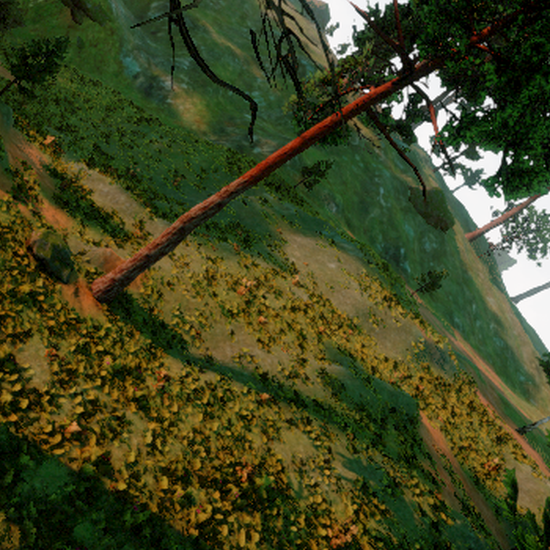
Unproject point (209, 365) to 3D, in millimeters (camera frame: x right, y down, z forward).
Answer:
(-2322, 2969, 17625)

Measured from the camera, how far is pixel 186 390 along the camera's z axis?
15403mm

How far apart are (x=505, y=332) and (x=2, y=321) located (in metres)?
57.4

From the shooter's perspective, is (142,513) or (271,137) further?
(271,137)

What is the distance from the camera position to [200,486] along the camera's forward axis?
1229 cm

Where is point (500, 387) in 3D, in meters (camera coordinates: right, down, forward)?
(19.39, 9.36, 50.57)

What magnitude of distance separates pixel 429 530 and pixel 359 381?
5455mm

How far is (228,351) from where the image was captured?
62.1 feet

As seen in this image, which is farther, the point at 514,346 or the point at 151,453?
the point at 514,346

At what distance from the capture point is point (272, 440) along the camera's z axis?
16588mm

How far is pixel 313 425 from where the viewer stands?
18310 mm

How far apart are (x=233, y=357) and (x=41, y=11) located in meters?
30.4

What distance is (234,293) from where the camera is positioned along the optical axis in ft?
70.0

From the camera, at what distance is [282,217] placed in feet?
107

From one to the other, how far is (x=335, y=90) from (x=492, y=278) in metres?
67.4

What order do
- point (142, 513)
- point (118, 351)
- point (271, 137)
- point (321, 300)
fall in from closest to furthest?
point (142, 513), point (118, 351), point (321, 300), point (271, 137)

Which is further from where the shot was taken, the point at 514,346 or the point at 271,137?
the point at 514,346

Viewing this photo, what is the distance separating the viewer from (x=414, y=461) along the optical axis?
20.2 m

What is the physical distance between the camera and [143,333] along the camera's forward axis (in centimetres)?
1666

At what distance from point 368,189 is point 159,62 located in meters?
24.1

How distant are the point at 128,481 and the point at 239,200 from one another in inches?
888

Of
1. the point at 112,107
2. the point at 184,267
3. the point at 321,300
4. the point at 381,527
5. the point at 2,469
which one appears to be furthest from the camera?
the point at 112,107

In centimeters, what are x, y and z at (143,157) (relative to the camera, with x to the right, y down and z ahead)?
(-830, -743, 3021)
